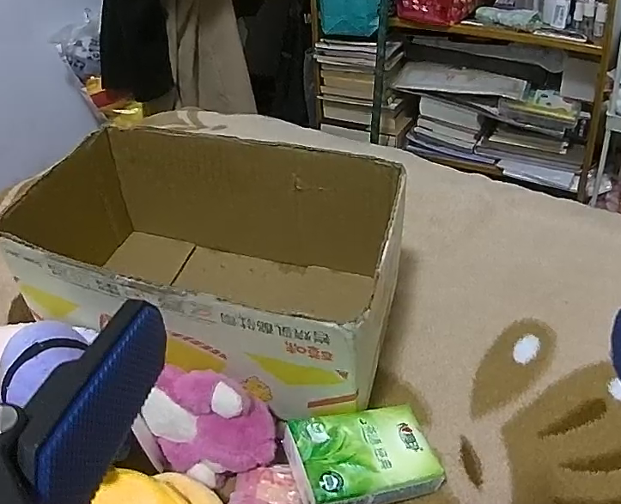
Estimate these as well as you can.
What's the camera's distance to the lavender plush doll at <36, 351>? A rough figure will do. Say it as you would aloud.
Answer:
Twenty-six centimetres
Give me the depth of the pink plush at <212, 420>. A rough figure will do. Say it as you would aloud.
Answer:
Twenty-eight centimetres
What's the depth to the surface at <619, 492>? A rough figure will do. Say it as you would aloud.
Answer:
Twenty-five centimetres
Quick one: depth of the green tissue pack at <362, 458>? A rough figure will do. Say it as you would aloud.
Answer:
Twenty-six centimetres
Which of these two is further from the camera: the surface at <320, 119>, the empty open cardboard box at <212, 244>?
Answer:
The surface at <320, 119>
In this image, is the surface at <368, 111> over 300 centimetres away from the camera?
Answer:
No
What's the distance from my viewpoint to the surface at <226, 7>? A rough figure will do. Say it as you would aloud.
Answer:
One hundred sixteen centimetres
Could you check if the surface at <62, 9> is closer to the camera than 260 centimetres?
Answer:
Yes
